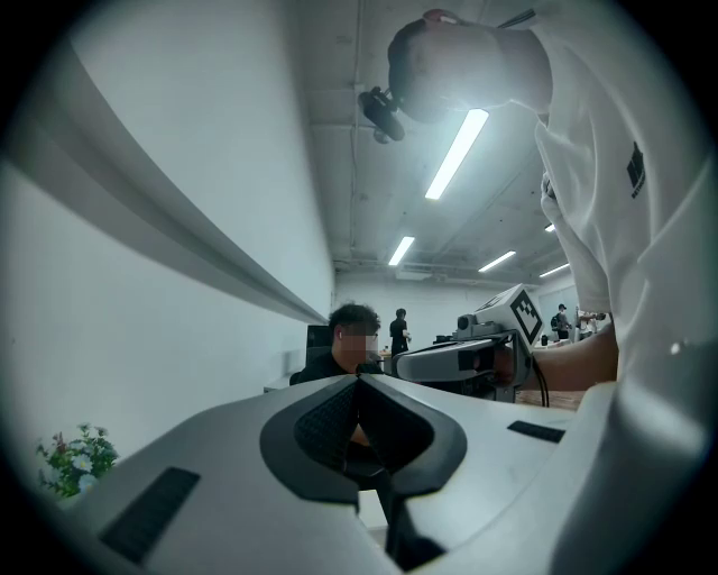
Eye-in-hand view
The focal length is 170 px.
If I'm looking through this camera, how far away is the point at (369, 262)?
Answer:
approx. 4.6 metres
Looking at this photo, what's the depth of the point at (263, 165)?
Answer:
approx. 0.7 metres
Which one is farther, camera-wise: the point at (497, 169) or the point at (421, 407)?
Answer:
the point at (497, 169)
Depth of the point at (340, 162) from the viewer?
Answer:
approx. 1.9 metres
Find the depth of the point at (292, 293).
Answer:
approx. 1.4 metres
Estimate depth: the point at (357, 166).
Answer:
approx. 2.1 metres
